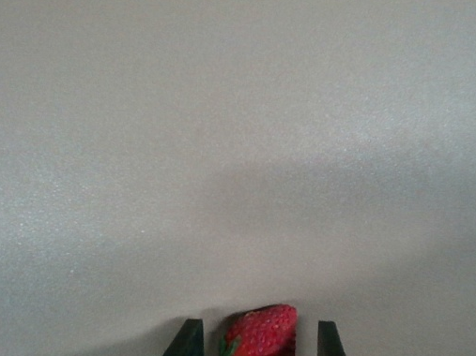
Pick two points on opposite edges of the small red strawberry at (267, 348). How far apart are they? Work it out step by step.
Physical size ≈ 3.2 cm
Endpoints: (220, 348), (295, 348)
Apparent size = 295 − 220 = 75 px
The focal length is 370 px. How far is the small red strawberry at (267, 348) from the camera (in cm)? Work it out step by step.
Distance from the camera = focal length × physical size ÷ apparent size = 370 × 3.2 ÷ 75 = 15.8 cm
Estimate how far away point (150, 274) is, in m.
0.159
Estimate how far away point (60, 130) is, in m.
0.152
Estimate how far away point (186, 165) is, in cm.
16.1
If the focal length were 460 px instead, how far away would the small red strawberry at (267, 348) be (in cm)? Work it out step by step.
Distance from the camera = focal length × physical size ÷ apparent size = 460 × 3.2 ÷ 75 = 19.6 cm
